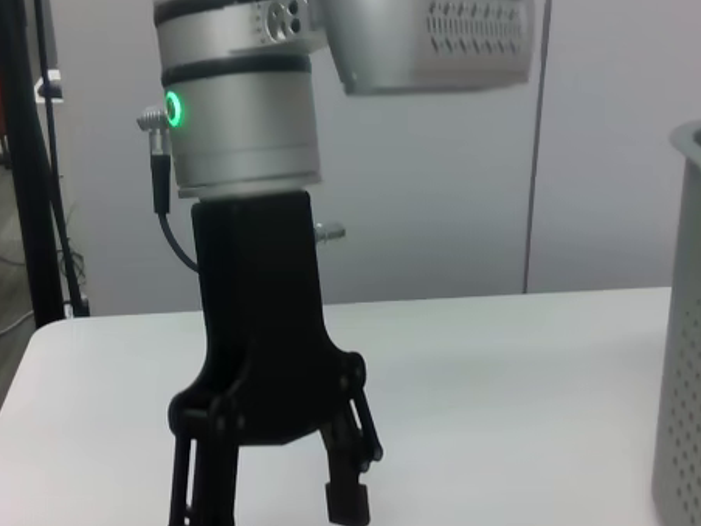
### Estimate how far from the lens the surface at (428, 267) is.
Maybe 82.0 centimeters.

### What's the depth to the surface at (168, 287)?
83.8 centimeters from the camera.

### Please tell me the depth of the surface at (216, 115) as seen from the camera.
Its depth is about 33.1 centimeters.

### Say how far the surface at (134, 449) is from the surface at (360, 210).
Looks like 33.3 centimeters.

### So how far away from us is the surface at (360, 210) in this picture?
It's about 80.0 centimeters away.

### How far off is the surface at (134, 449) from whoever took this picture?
Roughly 53.5 centimeters from the viewpoint.

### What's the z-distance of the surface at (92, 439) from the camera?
I'd estimate 54.3 centimeters.

